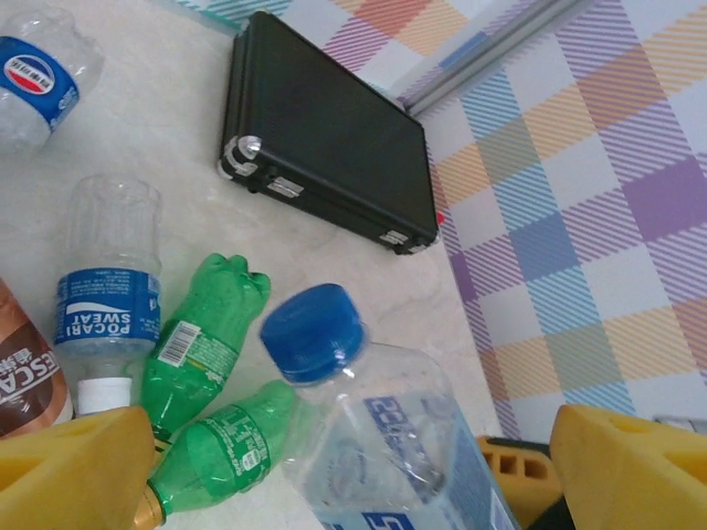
Prompt: If the blue-capped bottle at pixel column 381, row 443 is struck on the side facing away from the Pepsi-labelled bottle at pixel column 33, row 77, which way does it get knocked from the camera's view, right or left?
Response: left

Prompt: If a robot told to pick up whichever of the blue-capped bottle at pixel column 381, row 443 or the Pepsi-labelled bottle at pixel column 33, row 77 is on the right grabbed the wrong one, which did it grab?
Response: the Pepsi-labelled bottle

Prompt: In a camera coordinate system whose z axis points into the scene, would the blue-capped bottle at pixel column 381, row 443 sit at a higher z than the Pocari Sweat bottle at pixel column 108, row 292?
Response: no

Prompt: Reading the image from its top edge downward, does the Pepsi-labelled bottle at pixel column 33, row 77 come before the Pocari Sweat bottle at pixel column 108, row 292?
Response: yes

